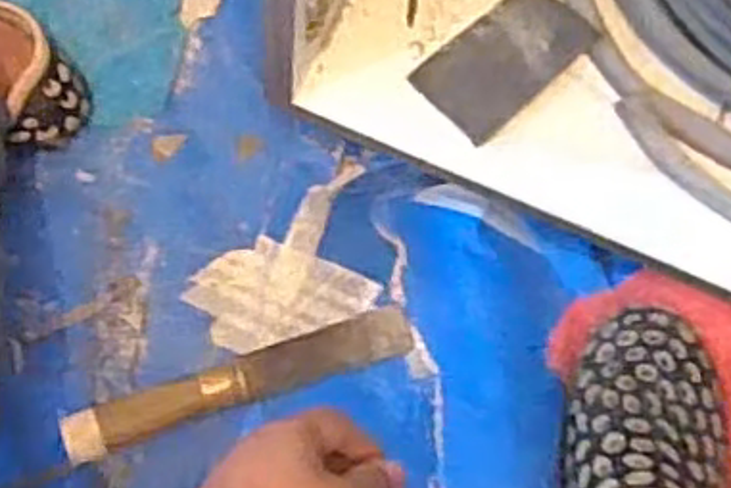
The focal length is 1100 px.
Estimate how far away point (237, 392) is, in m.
0.746
